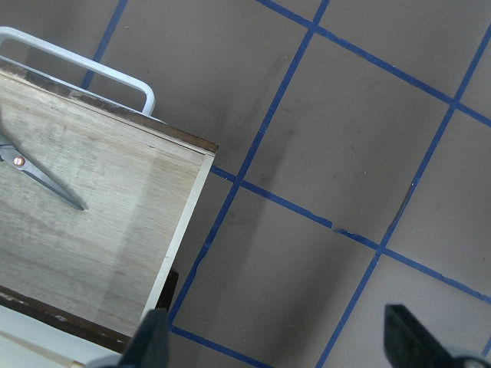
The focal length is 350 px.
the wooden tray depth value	38.7 centimetres
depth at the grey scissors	37.3 centimetres
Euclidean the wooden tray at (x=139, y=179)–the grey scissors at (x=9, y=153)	13.7 centimetres
